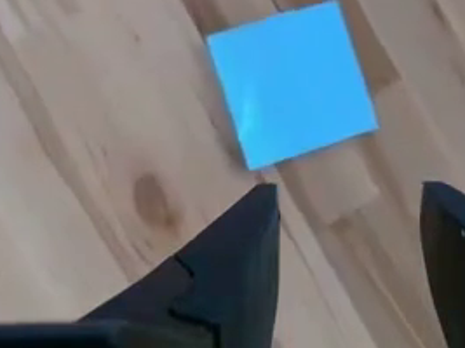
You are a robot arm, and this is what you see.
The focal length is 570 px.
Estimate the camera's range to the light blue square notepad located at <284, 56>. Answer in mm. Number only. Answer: 308
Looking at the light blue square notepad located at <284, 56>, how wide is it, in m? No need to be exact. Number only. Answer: 0.07
